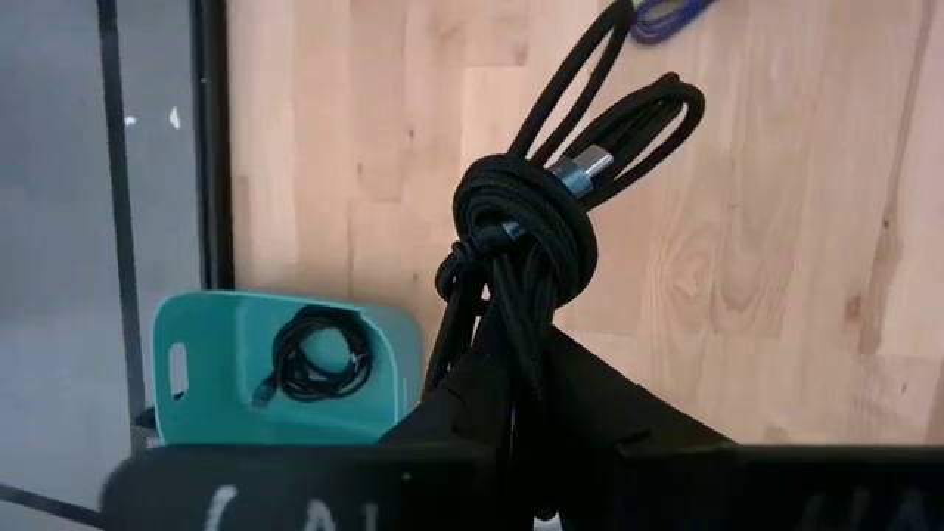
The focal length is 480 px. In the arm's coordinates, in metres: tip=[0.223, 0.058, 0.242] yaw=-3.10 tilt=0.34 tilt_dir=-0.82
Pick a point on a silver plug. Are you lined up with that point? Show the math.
Silver plug: pixel (581, 162)
Spot straight below the gripper: (568, 266)
Gap right in the image ≈ 0.013 m
Gap up in the image ≈ 0.044 m
Image right, in the arm's axes = (cos(yaw), sin(yaw)) = (cos(-3.10), sin(-3.10)) = (-0.999, -0.042)
Image up, in the arm's axes = (-sin(yaw), cos(yaw)) = (0.042, -0.999)
Move = gap right · image right + gap up · image up = 0.013 · (-0.999, -0.042) + 0.044 · (0.042, -0.999) = (-0.011, -0.045) m
New position = tip + move = (0.223, 0.058) + (-0.011, -0.045) = (0.212, 0.013) m
Length of the move = √((-0.011)² + (-0.045)²) = 0.046 m
Lined up (within 0.02 m)? 0.046 ≥ 0.02, so no
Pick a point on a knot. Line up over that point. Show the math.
Knot: pixel (525, 221)
Spot straight below the gripper: (568, 266)
Gap right in the image ≈ 0.001 m
Gap up in the image ≈ 0.029 m
Image right, in the arm's axes = (cos(yaw), sin(yaw)) = (cos(-3.10), sin(-3.10)) = (-0.999, -0.042)
Image up, in the arm's axes = (-sin(yaw), cos(yaw)) = (0.042, -0.999)
Move = gap right · image right + gap up · image up = 0.001 · (-0.999, -0.042) + 0.029 · (0.042, -0.999) = (0.000, -0.029) m
New position = tip + move = (0.223, 0.058) + (0.000, -0.029) = (0.223, 0.029) m
Length of the move = √(0.000² + (-0.029)²) = 0.029 m
Lined up already (within 0.02 m)? 0.029 ≥ 0.02, so no
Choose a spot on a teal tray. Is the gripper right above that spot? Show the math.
Teal tray: pixel (193, 332)
Spot straight below the gripper: (568, 266)
Gap right in the image ≈ -0.294 m
Gap up in the image ≈ -0.057 m
Image right, in the arm's axes = (cos(yaw), sin(yaw)) = (cos(-3.10), sin(-3.10)) = (-0.999, -0.042)
Image up, in the arm's axes = (-sin(yaw), cos(yaw)) = (0.042, -0.999)
Move = gap right · image right + gap up · image up = -0.294 · (-0.999, -0.042) + (-0.057) · (0.042, -0.999) = (0.291, 0.069) m
New position = tip + move = (0.223, 0.058) + (0.291, 0.069) = (0.514, 0.127) m
Length of the move = √(0.291² + 0.069²) = 0.299 m
Lined up (within 0.02 m)? 0.299 ≥ 0.02, so no
